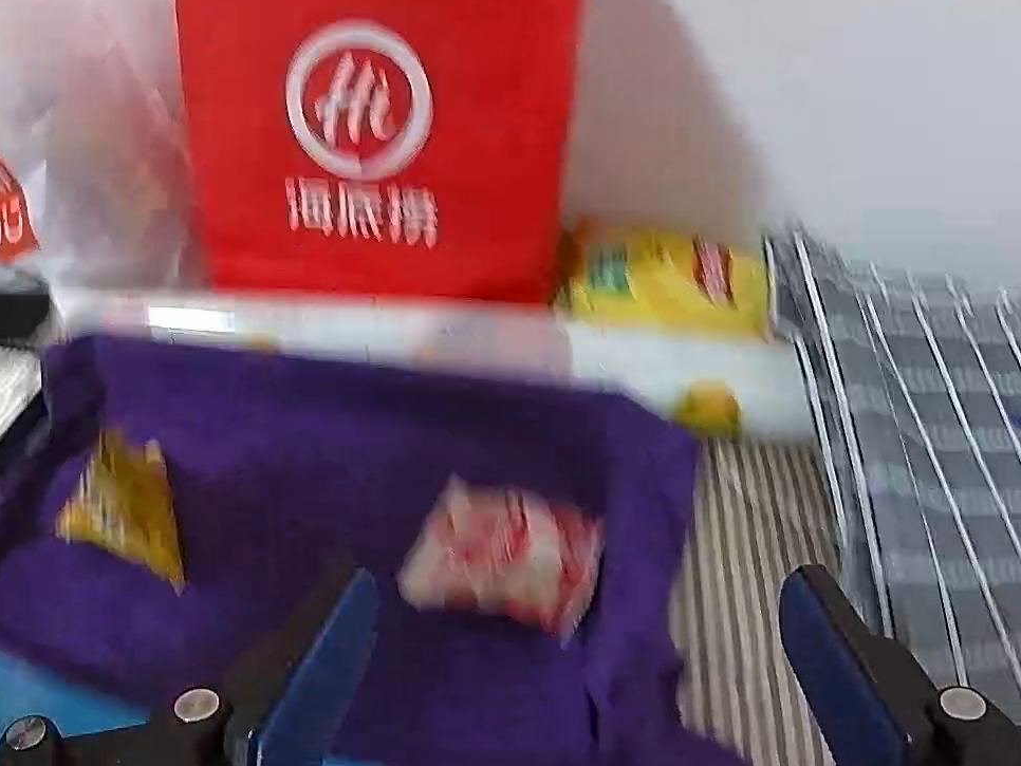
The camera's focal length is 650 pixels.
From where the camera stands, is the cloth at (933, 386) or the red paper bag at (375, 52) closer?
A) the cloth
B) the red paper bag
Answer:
B)
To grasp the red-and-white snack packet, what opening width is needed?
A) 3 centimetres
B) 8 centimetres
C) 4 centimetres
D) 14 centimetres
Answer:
B)
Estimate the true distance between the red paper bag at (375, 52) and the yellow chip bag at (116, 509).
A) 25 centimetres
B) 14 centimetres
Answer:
A)
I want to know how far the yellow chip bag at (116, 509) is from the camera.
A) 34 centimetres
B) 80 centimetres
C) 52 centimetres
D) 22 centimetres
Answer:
D)
